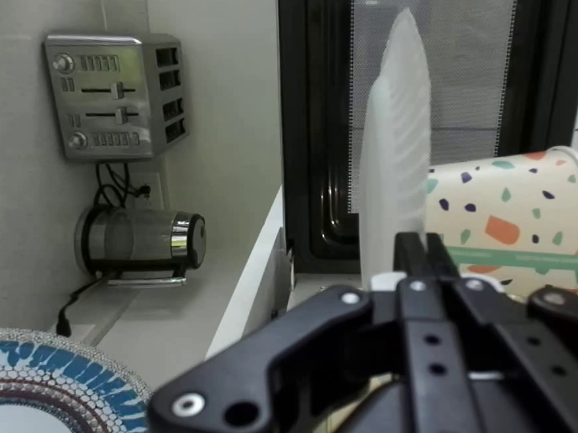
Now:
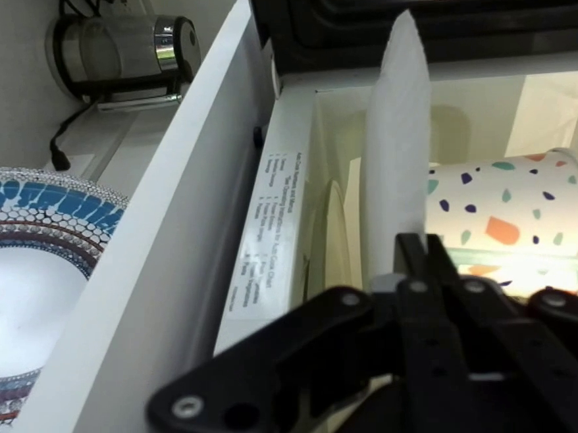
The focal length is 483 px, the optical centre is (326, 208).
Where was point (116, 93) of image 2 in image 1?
[126, 272]
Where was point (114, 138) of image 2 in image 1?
[115, 311]
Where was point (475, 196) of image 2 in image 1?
moved
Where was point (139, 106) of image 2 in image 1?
[144, 285]
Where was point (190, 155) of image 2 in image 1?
[245, 324]
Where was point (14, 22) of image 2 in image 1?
[58, 207]
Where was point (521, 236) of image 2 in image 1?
moved
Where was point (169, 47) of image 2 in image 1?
[182, 237]
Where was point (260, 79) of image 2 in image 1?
[280, 275]
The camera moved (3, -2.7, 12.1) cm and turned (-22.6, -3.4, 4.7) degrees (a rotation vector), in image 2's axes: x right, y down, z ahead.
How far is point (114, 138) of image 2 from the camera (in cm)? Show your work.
Same point in image 1: (115, 311)
Lens distortion: small
Corrected for the turn = (115, 311) rotated by (22.6, 3.4, -4.7) degrees = (152, 133)
Parallax in x = 152 - 114 = 38 px
Pixels from centre = 152 - 326 = -174 px
Depth = (focal length * move right - pixels from centre * move ahead) / parallax = (483 * 3 - (-174) * 12.1) / 38 = (1449 - (-2105.4)) / 38 = 3554.4 / 38 = 93.5 cm
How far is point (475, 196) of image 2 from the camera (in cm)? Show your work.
Same point in image 1: it moved, so can't triangulate
Depth: about 20.6 cm
